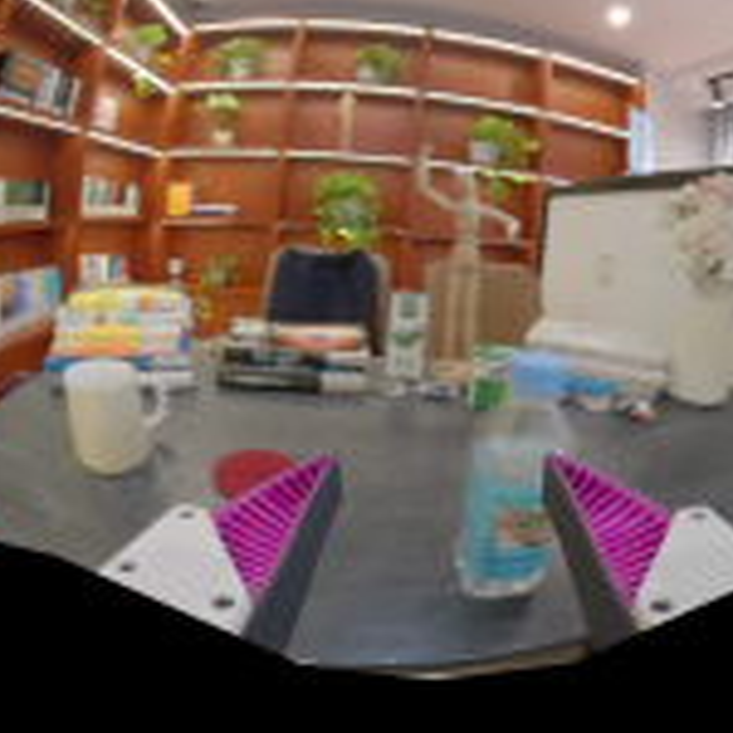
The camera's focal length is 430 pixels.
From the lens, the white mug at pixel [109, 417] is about 34 cm away.
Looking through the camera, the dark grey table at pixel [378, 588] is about 27 cm away.
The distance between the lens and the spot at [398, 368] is 66 cm.
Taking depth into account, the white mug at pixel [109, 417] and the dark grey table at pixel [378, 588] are 27 cm apart.
